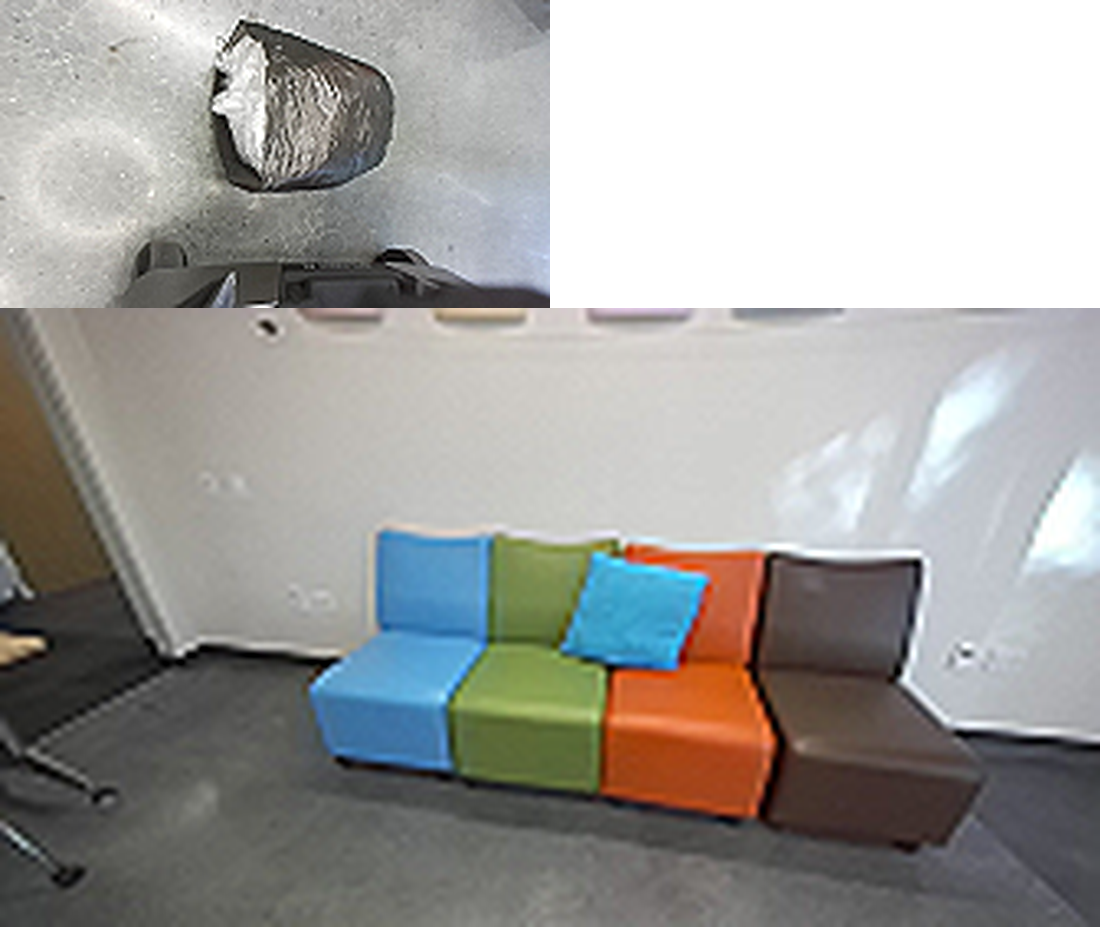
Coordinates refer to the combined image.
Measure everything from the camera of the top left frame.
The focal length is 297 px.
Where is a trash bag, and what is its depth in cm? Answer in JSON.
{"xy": [302, 112], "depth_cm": 47.9}
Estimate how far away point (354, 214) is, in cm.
77.9
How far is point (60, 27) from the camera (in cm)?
51.0
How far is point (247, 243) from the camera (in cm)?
63.8
